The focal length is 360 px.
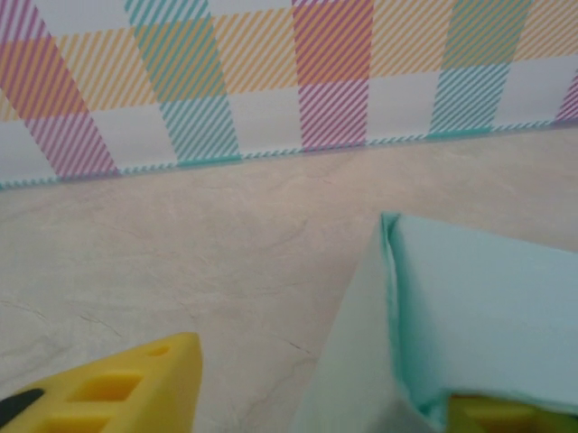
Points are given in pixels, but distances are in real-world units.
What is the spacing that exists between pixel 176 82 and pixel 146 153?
11.4cm

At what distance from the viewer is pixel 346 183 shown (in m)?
0.41

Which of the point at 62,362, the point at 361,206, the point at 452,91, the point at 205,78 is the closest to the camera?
the point at 62,362

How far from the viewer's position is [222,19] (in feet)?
1.24

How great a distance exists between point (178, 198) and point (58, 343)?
0.19 metres

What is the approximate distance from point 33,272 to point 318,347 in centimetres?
29.7

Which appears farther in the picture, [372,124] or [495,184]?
[372,124]

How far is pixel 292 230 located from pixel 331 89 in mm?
194

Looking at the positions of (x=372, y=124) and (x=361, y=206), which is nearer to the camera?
(x=361, y=206)

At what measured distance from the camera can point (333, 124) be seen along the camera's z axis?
0.47m

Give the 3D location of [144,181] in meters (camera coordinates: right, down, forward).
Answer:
(-0.179, -0.046, 0.453)

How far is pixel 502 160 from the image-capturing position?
1.362 ft

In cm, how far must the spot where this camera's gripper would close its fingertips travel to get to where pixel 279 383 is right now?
18.4

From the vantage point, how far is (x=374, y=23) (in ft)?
1.28

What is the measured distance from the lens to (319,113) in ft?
1.51

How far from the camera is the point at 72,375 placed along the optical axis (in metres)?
0.07

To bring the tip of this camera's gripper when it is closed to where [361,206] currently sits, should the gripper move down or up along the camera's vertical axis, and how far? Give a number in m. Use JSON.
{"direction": "up", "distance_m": 0.048}

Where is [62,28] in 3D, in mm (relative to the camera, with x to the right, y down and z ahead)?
(-237, -203, 376)

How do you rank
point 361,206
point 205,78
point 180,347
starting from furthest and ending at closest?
point 205,78
point 361,206
point 180,347

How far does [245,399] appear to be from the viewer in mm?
250

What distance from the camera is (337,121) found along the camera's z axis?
1.536 feet

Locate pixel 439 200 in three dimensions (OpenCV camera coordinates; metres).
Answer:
(0.166, -0.018, 0.377)

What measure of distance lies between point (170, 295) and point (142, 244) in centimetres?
8.1

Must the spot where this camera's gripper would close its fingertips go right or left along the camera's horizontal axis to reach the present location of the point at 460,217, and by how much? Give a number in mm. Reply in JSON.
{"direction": "right", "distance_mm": 177}

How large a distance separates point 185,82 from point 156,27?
0.210ft

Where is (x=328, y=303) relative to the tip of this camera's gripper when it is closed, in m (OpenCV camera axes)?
(0.037, 0.037, 0.207)

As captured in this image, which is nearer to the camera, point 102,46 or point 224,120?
point 102,46
